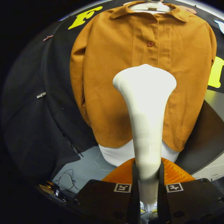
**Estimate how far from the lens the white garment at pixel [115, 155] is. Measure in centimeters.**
39.4 cm.

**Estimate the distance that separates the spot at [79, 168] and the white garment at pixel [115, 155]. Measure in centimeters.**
115.7 cm.

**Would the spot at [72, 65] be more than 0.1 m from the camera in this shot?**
Yep.

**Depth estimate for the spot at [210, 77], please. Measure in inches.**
17.5 in.

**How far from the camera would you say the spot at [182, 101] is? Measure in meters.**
0.220 m.

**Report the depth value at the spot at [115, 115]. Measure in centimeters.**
28.5 cm.

